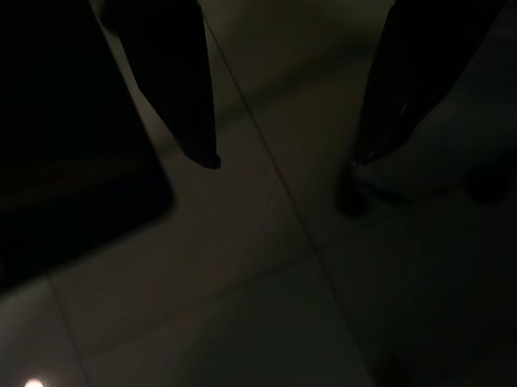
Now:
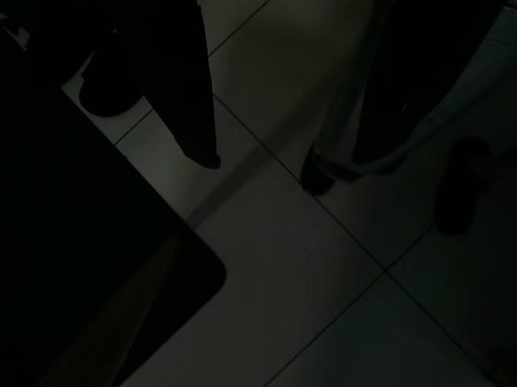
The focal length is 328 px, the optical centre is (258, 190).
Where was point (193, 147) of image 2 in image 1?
on the gripper
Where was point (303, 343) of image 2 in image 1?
out of view
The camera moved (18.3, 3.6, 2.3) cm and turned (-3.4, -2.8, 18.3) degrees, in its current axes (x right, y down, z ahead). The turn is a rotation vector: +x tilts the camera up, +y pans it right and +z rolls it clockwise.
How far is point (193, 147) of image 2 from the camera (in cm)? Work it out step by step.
In image 1: it moves with the camera, so can't triangulate
Depth by eye ≈ 9.8 cm
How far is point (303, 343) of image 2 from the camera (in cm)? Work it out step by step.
In image 1: out of view, so can't triangulate
Depth by eye ≈ 58.6 cm
